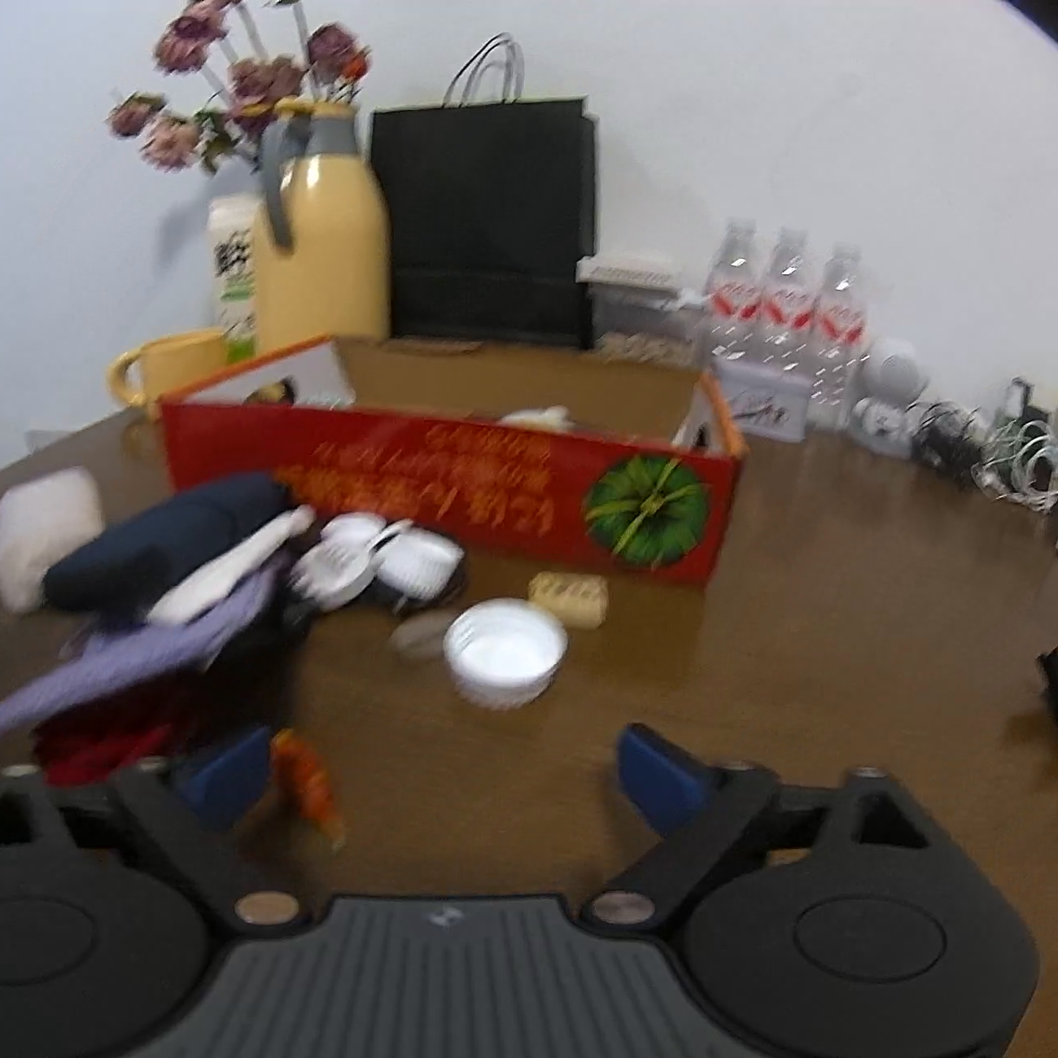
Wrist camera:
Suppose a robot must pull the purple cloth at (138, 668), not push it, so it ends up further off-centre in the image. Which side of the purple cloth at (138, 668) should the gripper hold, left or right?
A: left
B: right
A
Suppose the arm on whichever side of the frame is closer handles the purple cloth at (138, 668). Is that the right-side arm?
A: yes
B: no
B
